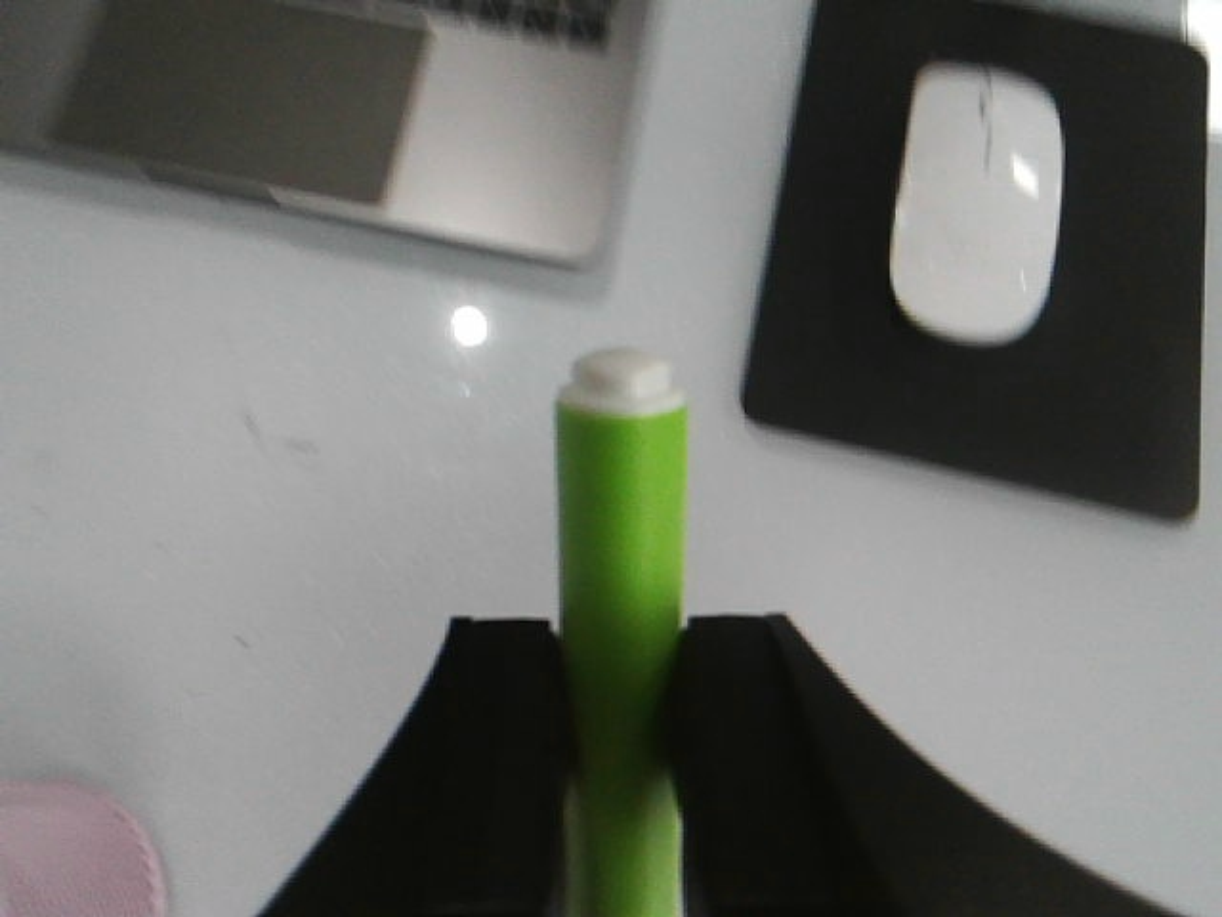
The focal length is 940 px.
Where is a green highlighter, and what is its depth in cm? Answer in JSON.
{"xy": [621, 415], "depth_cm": 9.2}
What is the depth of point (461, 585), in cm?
32.2
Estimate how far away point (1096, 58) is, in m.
0.398
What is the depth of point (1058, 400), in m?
0.346
